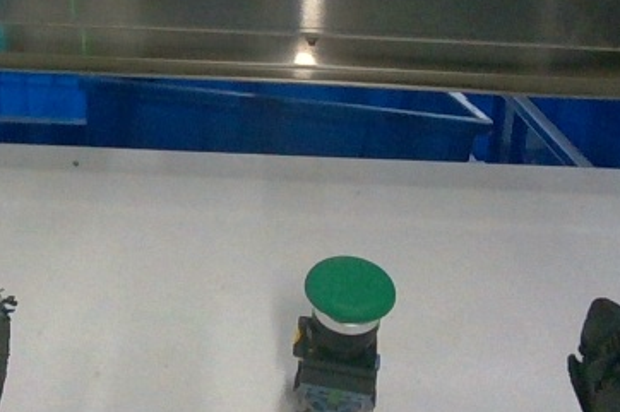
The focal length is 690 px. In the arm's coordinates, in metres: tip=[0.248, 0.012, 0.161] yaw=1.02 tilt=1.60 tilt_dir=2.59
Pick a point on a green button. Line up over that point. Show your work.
Green button: at (348, 334)
Spot straight below the gripper: below the picture
Error right in the picture: about 0.044 m
Error up in the picture: about 0.147 m
Picture right, in the arm's axes = (cos(yaw), sin(yaw)) = (cos(1.02), sin(1.02)) = (0.523, 0.852)
Picture up, in the arm's axes = (-sin(yaw), cos(yaw)) = (-0.852, 0.523)
Move = error right * picture right + error up * picture up = 0.044 * (0.523, 0.852) + 0.147 * (-0.852, 0.523) = (-0.102, 0.114) m
New position = tip + move = (0.248, 0.012) + (-0.102, 0.114) = (0.146, 0.126) m
Distance to move = sqrt((-0.102)^2 + 0.114^2) = 0.153 m
Lined up to begin with (within 0.02 m)? 0.153 >= 0.02, so no
